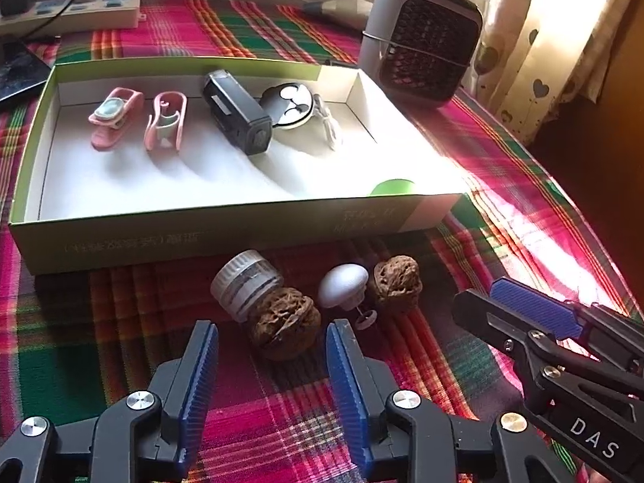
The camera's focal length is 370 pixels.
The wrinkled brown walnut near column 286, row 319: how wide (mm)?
29 mm
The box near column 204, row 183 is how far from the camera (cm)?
20.4 cm
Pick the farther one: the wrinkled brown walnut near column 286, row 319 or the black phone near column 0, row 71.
The black phone
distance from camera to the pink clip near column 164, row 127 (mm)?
209 mm
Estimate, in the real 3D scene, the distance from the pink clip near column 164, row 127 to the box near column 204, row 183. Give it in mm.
45 mm
